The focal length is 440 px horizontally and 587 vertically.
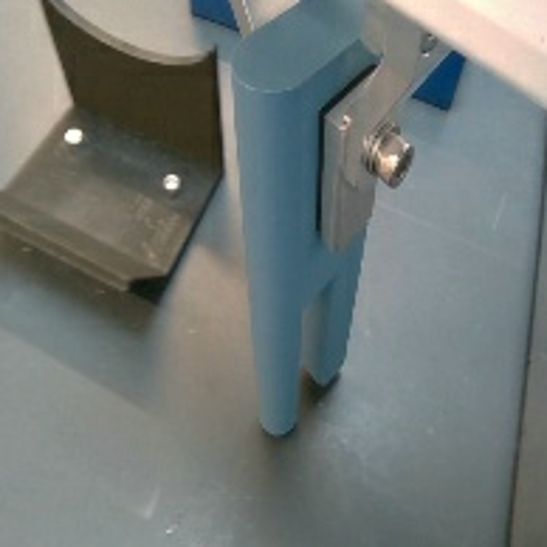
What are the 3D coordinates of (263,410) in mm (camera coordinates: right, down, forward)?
(-5, 49, 210)

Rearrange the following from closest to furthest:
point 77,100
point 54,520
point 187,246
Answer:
1. point 54,520
2. point 187,246
3. point 77,100

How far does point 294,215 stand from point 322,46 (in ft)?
0.123

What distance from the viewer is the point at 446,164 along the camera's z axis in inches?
12.41

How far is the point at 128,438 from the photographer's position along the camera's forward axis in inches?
8.91

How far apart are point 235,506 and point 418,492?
0.300ft

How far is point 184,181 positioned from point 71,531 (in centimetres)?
16.4

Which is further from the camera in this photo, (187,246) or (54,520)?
(187,246)

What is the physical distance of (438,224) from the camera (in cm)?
29.2

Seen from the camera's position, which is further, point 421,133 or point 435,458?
point 421,133

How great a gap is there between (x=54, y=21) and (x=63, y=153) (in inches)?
2.43

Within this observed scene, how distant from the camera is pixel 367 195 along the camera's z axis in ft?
0.475

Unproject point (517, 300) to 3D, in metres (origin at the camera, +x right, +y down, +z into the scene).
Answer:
(0.152, 0.013, 0.266)

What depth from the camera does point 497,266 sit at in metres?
0.278

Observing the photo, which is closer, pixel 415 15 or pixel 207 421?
pixel 415 15

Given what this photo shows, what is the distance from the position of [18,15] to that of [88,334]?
0.253 m

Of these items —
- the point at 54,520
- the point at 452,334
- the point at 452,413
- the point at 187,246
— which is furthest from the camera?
the point at 187,246

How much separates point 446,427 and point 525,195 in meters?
0.154

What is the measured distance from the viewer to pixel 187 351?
0.248 m

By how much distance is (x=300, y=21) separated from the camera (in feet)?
0.410

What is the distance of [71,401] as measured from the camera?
0.234 m

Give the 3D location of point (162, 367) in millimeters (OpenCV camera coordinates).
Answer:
(-61, 39, 243)

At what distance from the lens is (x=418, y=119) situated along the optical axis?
336 mm
